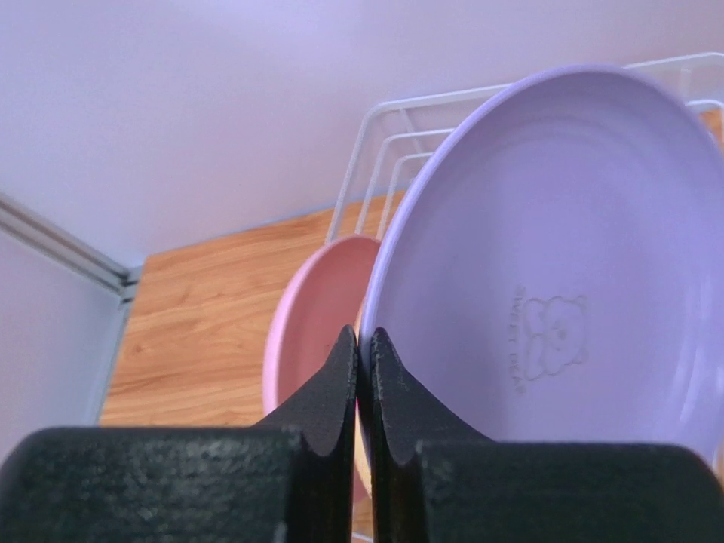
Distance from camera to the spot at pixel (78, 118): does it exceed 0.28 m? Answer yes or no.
Yes

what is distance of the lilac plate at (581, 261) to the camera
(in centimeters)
Roughly 18.7 cm

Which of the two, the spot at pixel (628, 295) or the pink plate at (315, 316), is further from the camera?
The pink plate at (315, 316)

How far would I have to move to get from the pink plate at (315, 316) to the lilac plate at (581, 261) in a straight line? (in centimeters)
Roughly 19.4 cm

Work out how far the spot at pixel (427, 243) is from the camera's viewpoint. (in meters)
Roughly 0.154 m

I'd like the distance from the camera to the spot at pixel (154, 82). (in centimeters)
Roughly 47.0 cm

